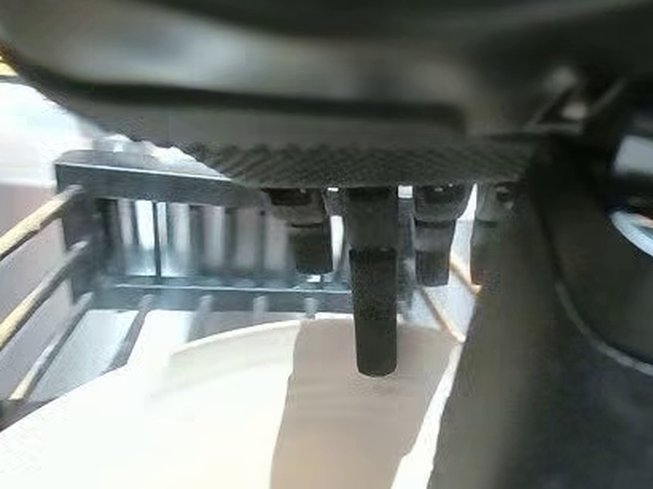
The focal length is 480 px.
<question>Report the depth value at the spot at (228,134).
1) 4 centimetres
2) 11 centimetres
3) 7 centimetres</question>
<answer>3)</answer>
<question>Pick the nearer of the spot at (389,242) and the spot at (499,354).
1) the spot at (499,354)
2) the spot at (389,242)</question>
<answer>1)</answer>
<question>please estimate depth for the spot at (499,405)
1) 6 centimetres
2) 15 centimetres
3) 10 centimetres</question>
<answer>1)</answer>
